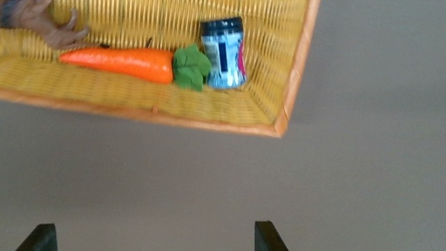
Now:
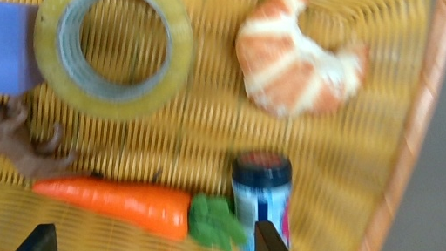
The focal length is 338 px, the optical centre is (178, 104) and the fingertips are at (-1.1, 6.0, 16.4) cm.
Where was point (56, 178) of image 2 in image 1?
[75, 49]
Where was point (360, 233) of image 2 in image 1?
[290, 61]
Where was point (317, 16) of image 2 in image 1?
out of view
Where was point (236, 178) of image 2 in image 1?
[203, 31]
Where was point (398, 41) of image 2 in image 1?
out of view
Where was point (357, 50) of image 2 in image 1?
out of view
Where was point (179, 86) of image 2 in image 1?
out of view
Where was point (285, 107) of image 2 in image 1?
out of view
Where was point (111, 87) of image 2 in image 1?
out of view
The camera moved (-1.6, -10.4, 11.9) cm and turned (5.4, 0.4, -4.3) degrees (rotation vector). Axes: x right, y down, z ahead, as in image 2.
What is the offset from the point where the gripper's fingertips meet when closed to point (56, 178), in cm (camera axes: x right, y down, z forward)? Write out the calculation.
Match in image 1: (75, 49)
Lens distortion: small
With the camera's turn undone = (75, 49) rotated by (-5.4, -0.4, 4.3) degrees = (77, 74)
Shift in y = 74 − 178 = -104 px
Pixels from centre = 74 − 104 = -30 px
Depth = (focal length × move down − pixels from centre × move ahead) ÷ shift = (338 × (-10.4) − (-30) × 11.9) ÷ (-104) = (-3515.2 − (-357)) ÷ (-104) = -3158.2 ÷ (-104) = 30.4 cm
Right of the camera = (x − centre x) × depth ÷ focal length = (56 − 178) × 30.4 ÷ 338 = -11.0 cm
Down from the camera = (y − centre y) × depth ÷ focal length = (178 − 104) × 30.4 ÷ 338 = 6.7 cm
Offset = (right, down, depth) − fingertips = (-11.0, 6.7, 30.4) − (-1.1, 6.0, 16.4) = (-9.9, 0.7, 14.0) cm
If I closed now, would that point be between the fingertips? no
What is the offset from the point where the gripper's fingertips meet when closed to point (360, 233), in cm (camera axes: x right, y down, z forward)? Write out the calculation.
Match in image 1: (290, 61)
Lens distortion: small
With the camera's turn undone = (290, 61) rotated by (-5.4, -0.4, 4.3) degrees = (288, 101)
Shift in y = 101 − 233 = -132 px
Pixels from centre = 101 − 104 = -3 px
Depth = (focal length × move down − pixels from centre × move ahead) ÷ shift = (338 × (-10.4) − (-3) × 11.9) ÷ (-132) = (-3515.2 − (-35.7)) ÷ (-132) = -3479.5 ÷ (-132) = 26.4 cm
Right of the camera ≈ 14.3 cm
Down from the camera ≈ 10.2 cm
Offset = (right, down, depth) − fingertips = (14.3, 10.2, 26.4) − (-1.1, 6.0, 16.4) = (15.4, 4.2, 10.0) cm
If I closed now, would that point be between the fingertips? no
